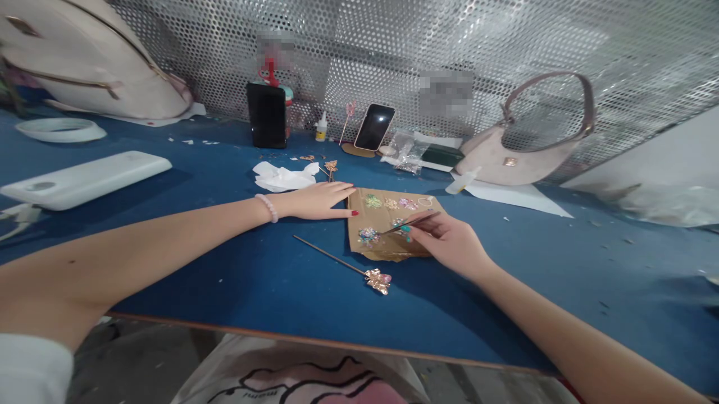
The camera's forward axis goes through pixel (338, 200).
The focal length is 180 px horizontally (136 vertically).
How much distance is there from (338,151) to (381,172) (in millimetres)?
155

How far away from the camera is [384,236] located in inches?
10.54

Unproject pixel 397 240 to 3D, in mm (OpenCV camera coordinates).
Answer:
(90, 81, 267)

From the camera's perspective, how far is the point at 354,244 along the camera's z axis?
24.7 centimetres

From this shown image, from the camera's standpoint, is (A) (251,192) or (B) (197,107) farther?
(B) (197,107)

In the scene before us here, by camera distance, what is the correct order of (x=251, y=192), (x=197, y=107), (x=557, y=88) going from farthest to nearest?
(x=197, y=107)
(x=557, y=88)
(x=251, y=192)

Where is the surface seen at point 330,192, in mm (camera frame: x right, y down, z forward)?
(-12, -18, 303)

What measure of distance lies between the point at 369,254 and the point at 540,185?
31.85 inches

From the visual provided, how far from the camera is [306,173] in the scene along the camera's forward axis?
34.4 cm

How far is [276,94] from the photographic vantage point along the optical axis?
0.38 metres

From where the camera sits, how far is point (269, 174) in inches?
12.63

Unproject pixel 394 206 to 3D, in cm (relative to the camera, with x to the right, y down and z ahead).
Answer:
(10.8, 1.6, 33.3)

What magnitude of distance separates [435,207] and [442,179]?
185 millimetres

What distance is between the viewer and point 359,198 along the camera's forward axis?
33.3cm

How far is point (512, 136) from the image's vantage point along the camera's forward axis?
0.51 metres

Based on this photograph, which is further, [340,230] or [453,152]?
[453,152]

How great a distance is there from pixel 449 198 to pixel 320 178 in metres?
0.31

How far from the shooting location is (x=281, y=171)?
0.31 m

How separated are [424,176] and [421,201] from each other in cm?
15.8

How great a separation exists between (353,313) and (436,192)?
14.77 inches

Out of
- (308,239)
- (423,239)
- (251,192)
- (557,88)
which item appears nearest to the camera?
(423,239)

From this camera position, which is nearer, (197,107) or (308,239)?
(308,239)

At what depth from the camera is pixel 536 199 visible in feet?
1.65
